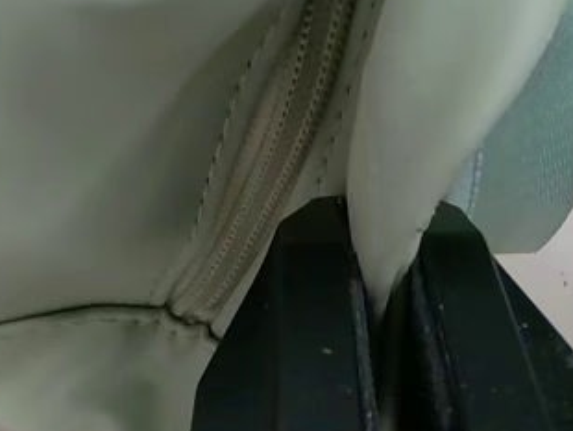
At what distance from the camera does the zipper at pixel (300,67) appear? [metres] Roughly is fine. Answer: ~0.09 m
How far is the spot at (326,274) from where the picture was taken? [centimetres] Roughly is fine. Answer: ~7 cm
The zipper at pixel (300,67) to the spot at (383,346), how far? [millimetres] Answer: ~38 mm
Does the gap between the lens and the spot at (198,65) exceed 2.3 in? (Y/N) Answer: Y
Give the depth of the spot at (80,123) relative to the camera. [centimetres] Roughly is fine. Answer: ~9 cm
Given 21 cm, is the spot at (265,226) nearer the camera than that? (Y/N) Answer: Y
